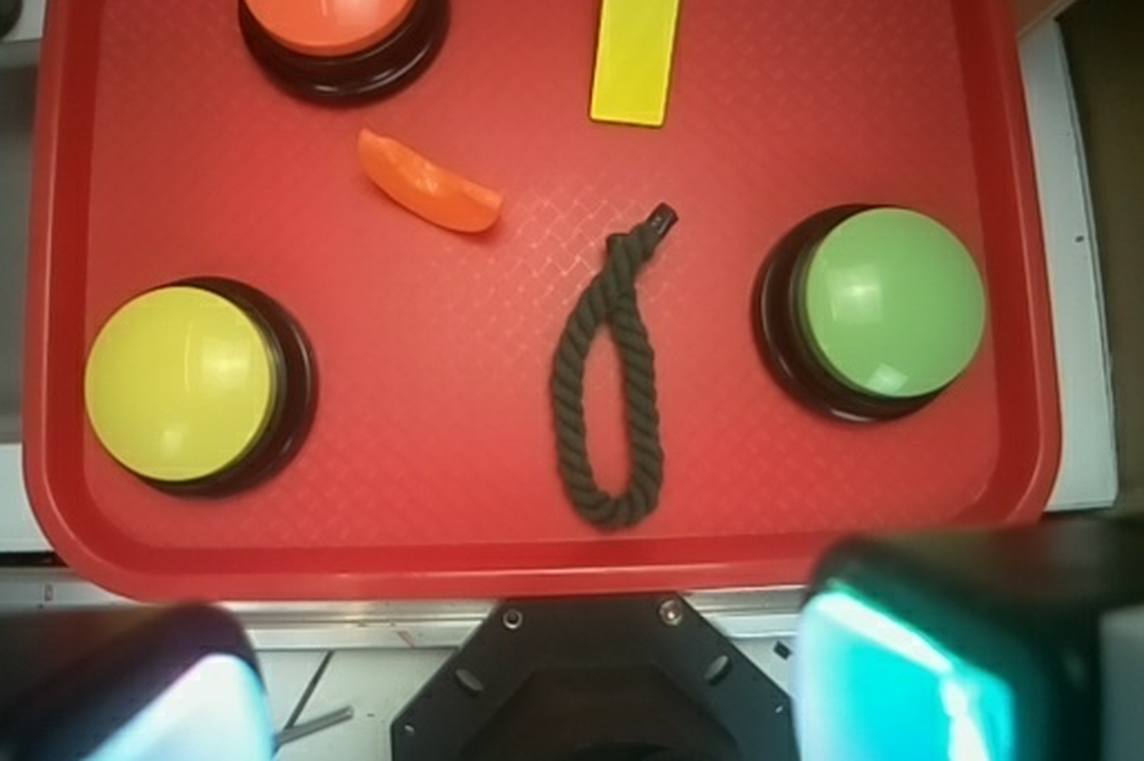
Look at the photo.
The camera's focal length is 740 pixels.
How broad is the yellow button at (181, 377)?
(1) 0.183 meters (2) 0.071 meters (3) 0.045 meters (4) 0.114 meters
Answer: 2
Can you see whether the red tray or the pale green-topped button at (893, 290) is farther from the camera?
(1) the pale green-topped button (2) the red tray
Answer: 2
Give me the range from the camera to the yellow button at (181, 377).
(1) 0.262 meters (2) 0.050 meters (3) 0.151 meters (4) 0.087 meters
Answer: 1
